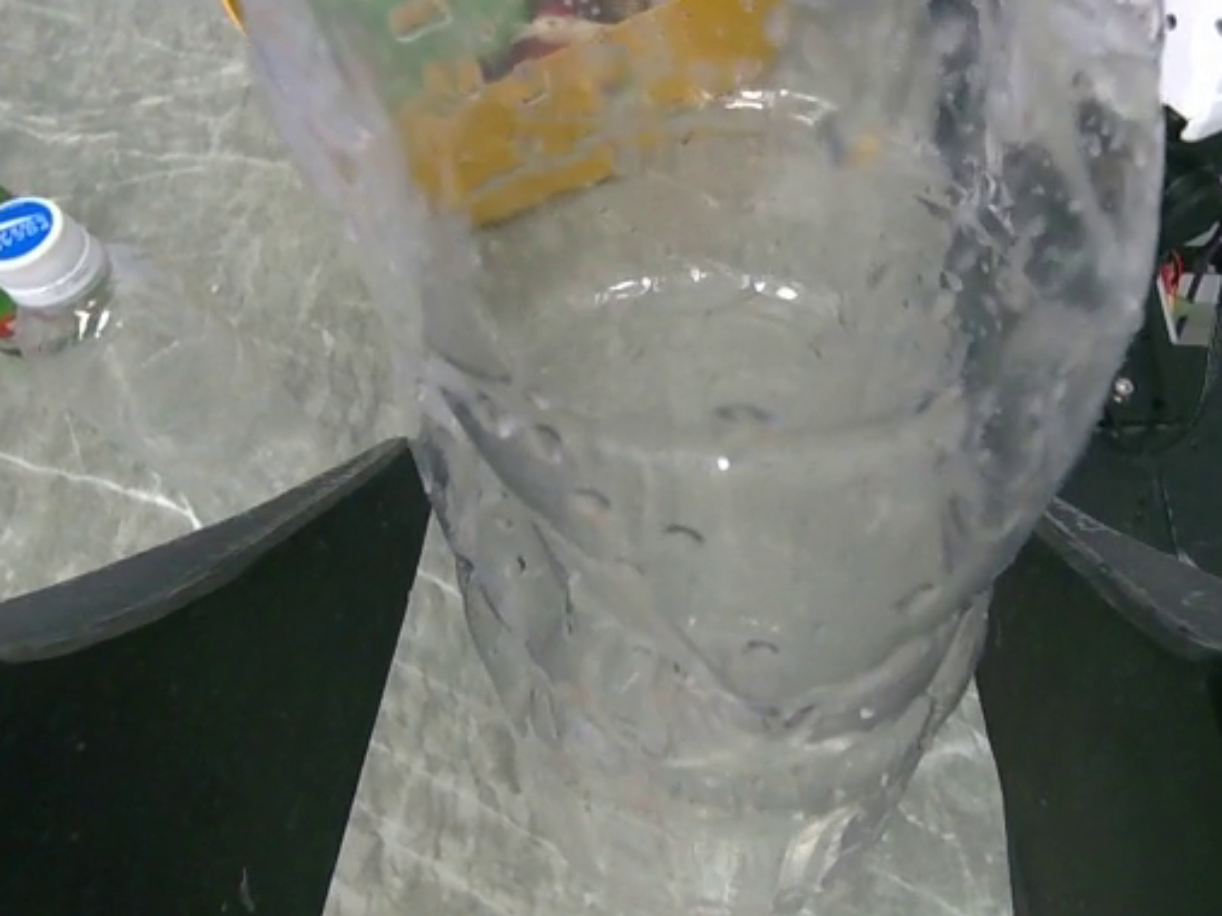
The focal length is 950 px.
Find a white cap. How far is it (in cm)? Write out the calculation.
Position in the image: (37, 254)
Endpoints: (3, 287), (69, 217)
Size in pixels = sqrt((69 - 3)**2 + (287 - 217)**2) = 96 px
Physical size ~ 3.0 cm
Distance = focal length * physical size / size in pixels = 950 * 3.0 / 96 = 29.7 cm
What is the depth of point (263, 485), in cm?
48.6
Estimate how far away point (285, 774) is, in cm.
10.5
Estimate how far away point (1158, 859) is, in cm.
8.5
